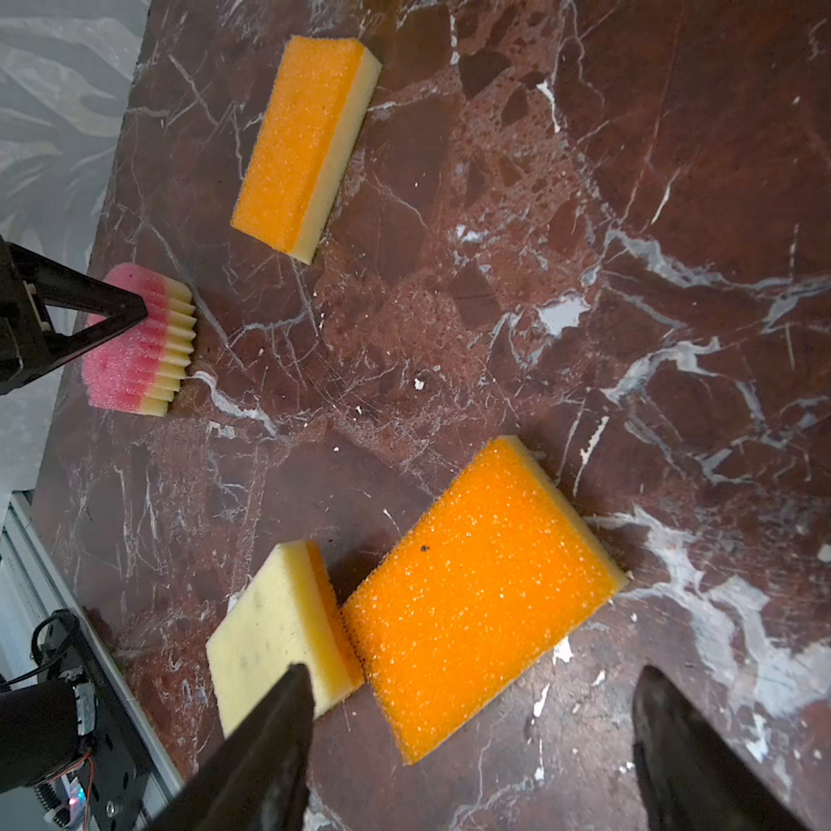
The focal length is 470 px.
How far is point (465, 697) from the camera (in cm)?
18.0
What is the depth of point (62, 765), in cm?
35.1
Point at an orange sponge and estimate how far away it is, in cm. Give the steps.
Position in the image: (500, 569)
Endpoints: (406, 535), (523, 671)
Apparent size = √((523 − 406)² + (671 − 535)²) = 179 px
Physical size ≈ 6.8 cm
Depth = focal length × physical size / apparent size = 470 × 6.8 / 179 = 17.9 cm
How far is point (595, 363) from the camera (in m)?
0.19
